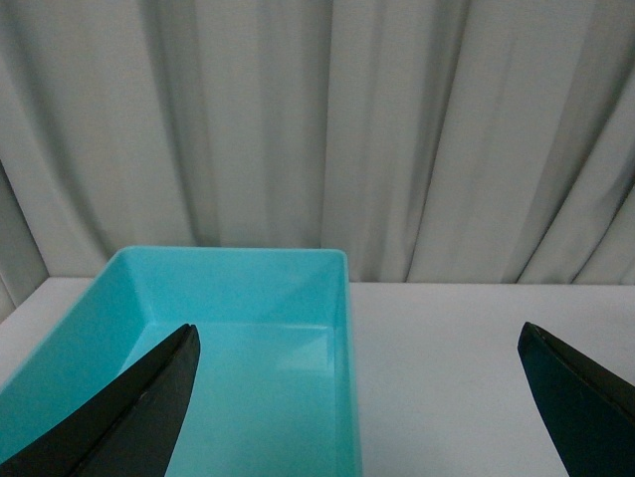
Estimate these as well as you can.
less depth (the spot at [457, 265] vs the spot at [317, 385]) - The spot at [317, 385]
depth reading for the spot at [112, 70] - 380 mm
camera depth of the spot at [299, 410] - 371 mm
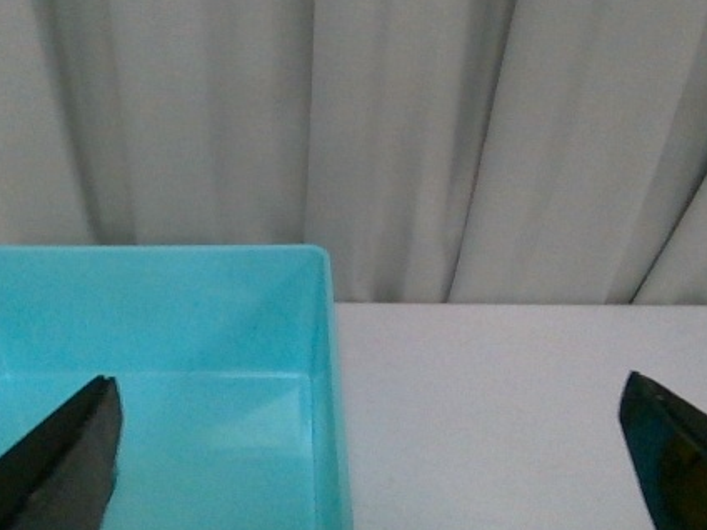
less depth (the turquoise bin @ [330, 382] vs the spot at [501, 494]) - The turquoise bin @ [330, 382]
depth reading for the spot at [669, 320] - 559 mm
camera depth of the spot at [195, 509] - 377 mm
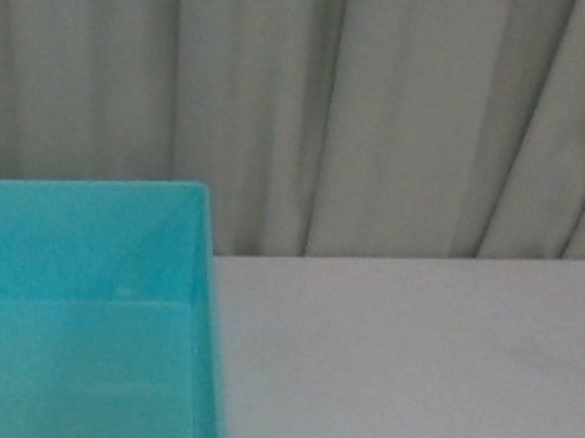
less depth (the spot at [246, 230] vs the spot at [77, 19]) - The spot at [77, 19]
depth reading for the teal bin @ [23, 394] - 490 mm
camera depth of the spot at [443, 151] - 670 mm
